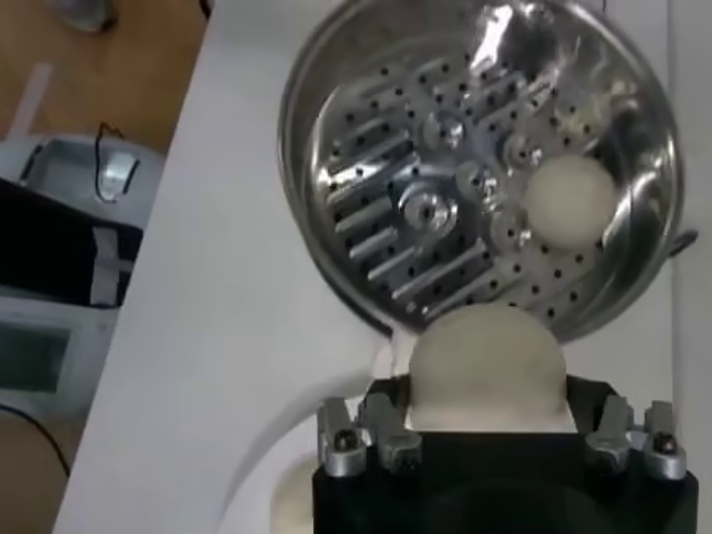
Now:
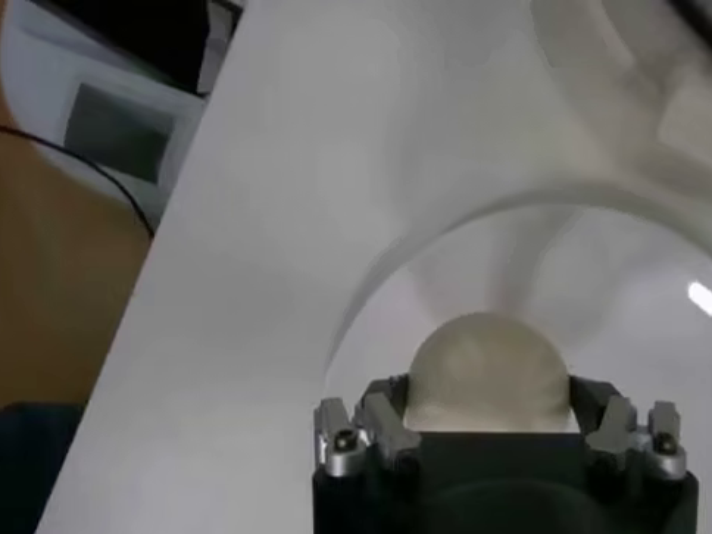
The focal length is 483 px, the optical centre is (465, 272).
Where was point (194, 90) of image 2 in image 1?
[88, 302]
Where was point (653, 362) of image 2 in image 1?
hidden
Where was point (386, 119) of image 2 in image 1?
[234, 359]
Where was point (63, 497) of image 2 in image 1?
out of view
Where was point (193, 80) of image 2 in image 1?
[85, 295]
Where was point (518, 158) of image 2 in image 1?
[331, 364]
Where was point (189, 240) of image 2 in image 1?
[95, 481]
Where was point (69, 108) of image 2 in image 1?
out of view
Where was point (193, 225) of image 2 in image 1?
[97, 469]
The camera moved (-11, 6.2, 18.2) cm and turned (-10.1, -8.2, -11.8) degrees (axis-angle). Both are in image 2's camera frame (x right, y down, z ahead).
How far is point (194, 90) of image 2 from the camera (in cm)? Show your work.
Match in image 1: (88, 302)
Lens distortion: small
With the camera's turn undone = (88, 302) rotated by (10.1, 8.2, 11.8) degrees = (193, 153)
Disparity in y = 153 - 90 = 63 px
Pixels from centre = 153 - 272 = -119 px
Depth = (focal length * move down - pixels from centre * move ahead) / disparity = (483 * 6.2 - (-119) * 18.2) / 63 = (2994.6 - (-2165.8)) / 63 = 5160.4 / 63 = 81.9 cm
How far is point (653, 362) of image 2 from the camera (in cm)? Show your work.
Match in image 1: hidden, so can't triangulate
Estimated depth ≈ 32.7 cm
